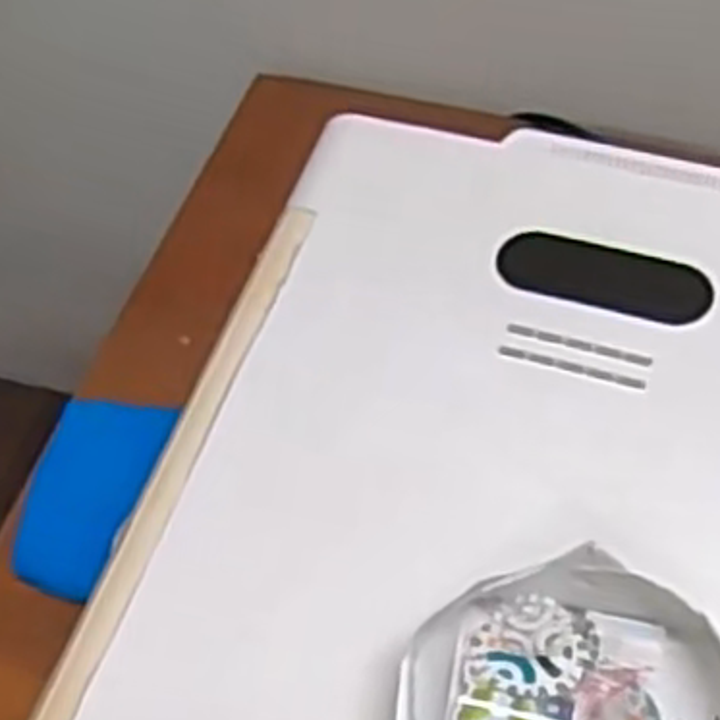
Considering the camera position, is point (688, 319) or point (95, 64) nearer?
point (688, 319)

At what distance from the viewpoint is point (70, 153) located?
7.172ft

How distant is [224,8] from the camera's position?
2284mm

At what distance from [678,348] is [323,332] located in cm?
19.7

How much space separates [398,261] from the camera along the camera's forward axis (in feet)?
2.476

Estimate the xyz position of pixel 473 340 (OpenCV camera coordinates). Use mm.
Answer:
(64, -10, 719)

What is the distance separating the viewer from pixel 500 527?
2.165ft

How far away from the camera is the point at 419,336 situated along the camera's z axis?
0.726m

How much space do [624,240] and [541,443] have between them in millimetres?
140

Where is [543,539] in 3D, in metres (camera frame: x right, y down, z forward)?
(0.094, 0.092, 0.649)

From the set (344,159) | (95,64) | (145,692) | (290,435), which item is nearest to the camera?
(145,692)

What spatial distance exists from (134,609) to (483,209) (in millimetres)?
311

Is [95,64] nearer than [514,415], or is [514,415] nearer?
[514,415]

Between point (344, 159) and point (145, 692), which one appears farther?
point (344, 159)

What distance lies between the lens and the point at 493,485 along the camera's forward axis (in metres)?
0.674

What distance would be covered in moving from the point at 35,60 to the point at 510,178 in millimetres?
1558

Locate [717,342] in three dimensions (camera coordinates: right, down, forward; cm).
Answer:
(19.4, -0.9, 70.1)

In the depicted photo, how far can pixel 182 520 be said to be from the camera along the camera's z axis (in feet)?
2.225

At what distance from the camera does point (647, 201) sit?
76.1cm

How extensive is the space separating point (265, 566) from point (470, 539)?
0.109m

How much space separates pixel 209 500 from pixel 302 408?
7.4 centimetres

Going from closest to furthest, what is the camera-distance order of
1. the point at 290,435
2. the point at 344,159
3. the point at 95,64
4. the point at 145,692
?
the point at 145,692 < the point at 290,435 < the point at 344,159 < the point at 95,64

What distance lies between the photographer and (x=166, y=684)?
638 mm
